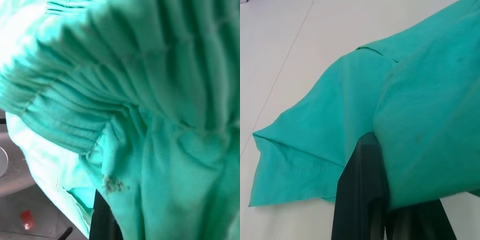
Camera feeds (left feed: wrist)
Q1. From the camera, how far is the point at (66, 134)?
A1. 73 mm.

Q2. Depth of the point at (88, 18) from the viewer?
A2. 60 mm.

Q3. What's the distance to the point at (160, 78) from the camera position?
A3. 62 mm.

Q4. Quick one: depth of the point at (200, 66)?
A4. 61 mm.

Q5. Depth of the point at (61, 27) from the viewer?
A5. 61 mm.

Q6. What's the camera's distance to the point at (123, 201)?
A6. 63 mm.

